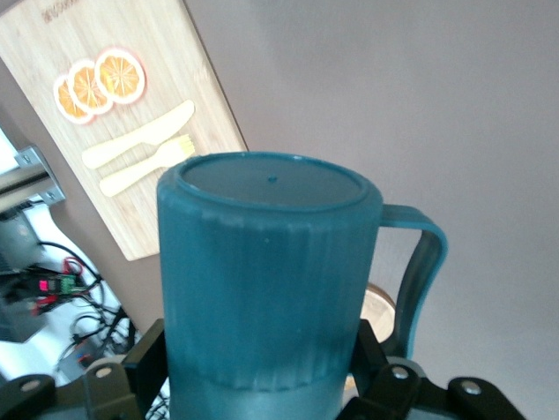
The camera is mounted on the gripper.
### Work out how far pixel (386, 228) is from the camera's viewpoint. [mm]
It's about 416 millimeters away.

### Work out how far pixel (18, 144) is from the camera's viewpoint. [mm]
It's about 477 millimeters away.

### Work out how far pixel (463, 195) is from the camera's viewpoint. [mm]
It's about 378 millimeters away.

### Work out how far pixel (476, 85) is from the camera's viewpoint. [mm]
It's about 331 millimeters away.

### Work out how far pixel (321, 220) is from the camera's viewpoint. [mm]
It's about 91 millimeters away.

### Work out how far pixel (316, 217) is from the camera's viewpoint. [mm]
It's about 91 millimeters away.

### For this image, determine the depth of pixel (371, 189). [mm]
Maybe 108 millimeters.

